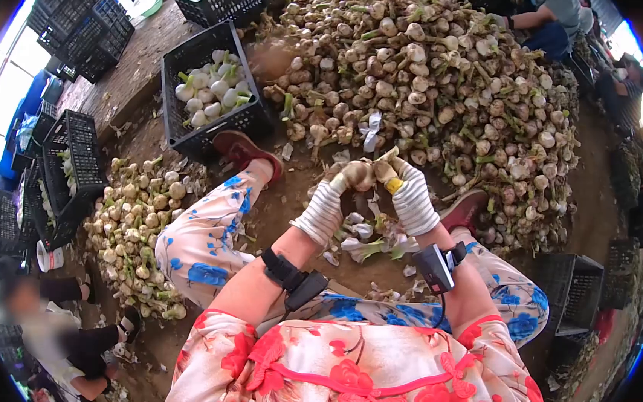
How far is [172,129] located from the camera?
55.6 cm

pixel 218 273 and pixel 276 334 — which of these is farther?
pixel 218 273

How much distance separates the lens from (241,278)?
297 mm

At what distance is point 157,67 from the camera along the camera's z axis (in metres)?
0.717

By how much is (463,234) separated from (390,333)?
0.448 metres

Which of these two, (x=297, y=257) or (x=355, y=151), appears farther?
(x=355, y=151)

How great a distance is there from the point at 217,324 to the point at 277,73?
81.8 centimetres

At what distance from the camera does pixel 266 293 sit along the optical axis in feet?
0.958

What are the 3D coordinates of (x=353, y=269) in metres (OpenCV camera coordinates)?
(0.095, 0.203, 0.670)

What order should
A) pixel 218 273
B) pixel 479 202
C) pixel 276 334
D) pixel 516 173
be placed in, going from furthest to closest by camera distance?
pixel 479 202 > pixel 516 173 > pixel 218 273 > pixel 276 334

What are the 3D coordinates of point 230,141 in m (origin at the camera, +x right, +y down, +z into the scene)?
(-0.260, -0.170, 0.611)

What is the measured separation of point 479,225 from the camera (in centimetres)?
61.2

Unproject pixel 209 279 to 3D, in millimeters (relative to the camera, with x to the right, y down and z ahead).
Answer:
(-187, 132, 339)

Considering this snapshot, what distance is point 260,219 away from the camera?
69.5 centimetres

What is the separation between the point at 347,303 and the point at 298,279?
0.098 m

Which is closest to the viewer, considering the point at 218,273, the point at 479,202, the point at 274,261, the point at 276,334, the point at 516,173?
the point at 276,334

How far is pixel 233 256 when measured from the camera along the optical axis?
1.270 feet

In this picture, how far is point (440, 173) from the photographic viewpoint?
0.693 metres

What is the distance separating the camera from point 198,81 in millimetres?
632

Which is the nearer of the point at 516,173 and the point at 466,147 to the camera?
the point at 516,173

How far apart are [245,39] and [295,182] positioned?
71.2cm

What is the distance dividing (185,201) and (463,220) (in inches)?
34.72

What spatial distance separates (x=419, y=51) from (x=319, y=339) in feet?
2.192
